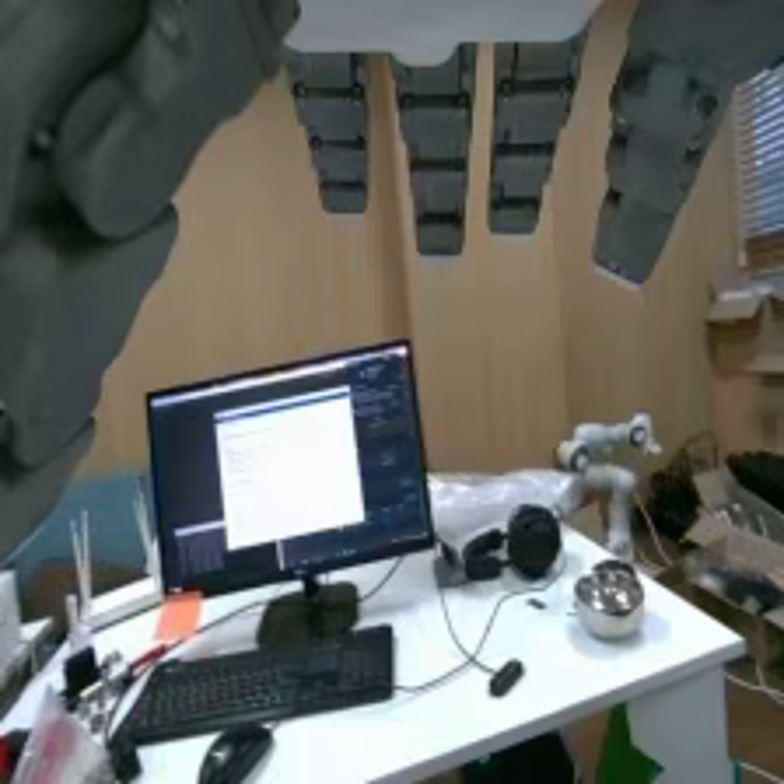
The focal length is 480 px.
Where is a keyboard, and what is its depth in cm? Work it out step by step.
Pixel: (358, 666)
Edges: (133, 707), (388, 660)
Size in the image = √((388 - 133)² + (707 - 660)²) = 259 px
True size ≈ 42.7 cm
Depth = focal length · true size / size in the image = 480 · 42.7 / 259 = 79.1 cm
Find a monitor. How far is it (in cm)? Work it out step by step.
Pixel: (309, 470)
Edges: (155, 493), (423, 459)
Size in the image = √((423 - 155)² + (493 - 459)²) = 270 px
True size ≈ 53.7 cm
Depth = focal length · true size / size in the image = 480 · 53.7 / 270 = 95.5 cm
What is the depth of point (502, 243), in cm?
263.0
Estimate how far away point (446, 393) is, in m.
2.617
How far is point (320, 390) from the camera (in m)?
0.982
